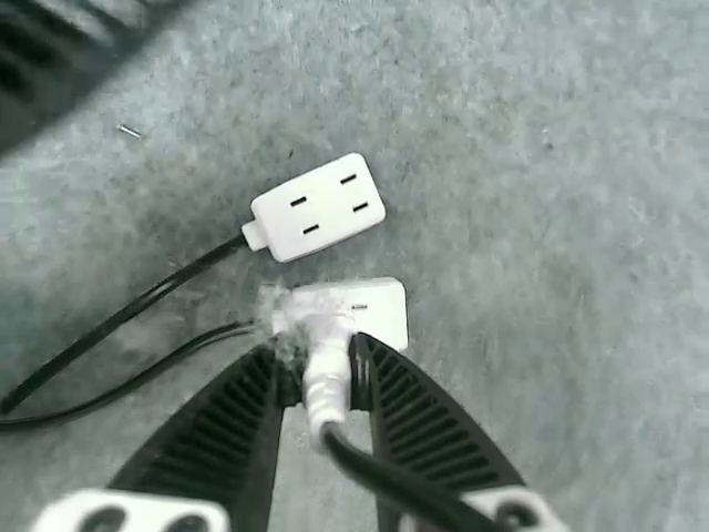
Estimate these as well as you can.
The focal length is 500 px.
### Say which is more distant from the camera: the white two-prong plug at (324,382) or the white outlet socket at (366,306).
The white outlet socket.

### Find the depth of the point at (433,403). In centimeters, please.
11 cm.

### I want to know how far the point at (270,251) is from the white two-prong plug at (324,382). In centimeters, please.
10 cm.

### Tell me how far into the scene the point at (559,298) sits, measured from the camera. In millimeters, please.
238 mm.

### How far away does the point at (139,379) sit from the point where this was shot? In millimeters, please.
220 mm.

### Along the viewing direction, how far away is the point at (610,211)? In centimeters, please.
23 cm.

